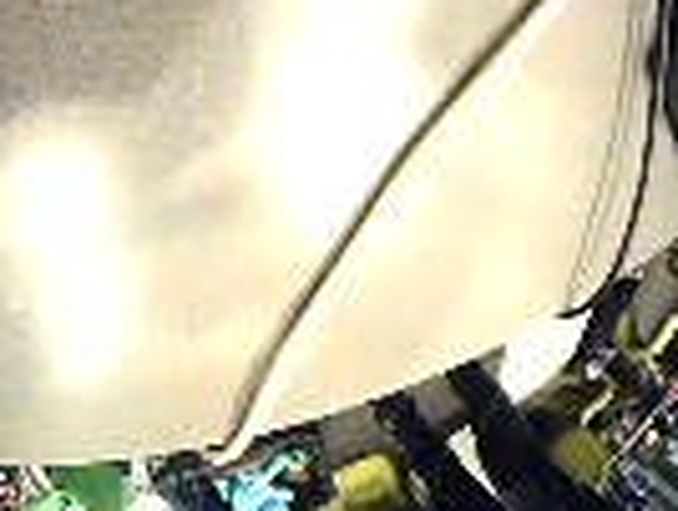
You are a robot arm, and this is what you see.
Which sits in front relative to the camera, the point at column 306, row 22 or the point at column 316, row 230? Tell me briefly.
It looks like the point at column 306, row 22 is nearer.
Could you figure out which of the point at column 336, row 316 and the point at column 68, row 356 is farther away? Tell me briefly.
The point at column 336, row 316 is the farther one.
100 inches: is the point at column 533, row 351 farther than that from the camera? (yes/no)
no
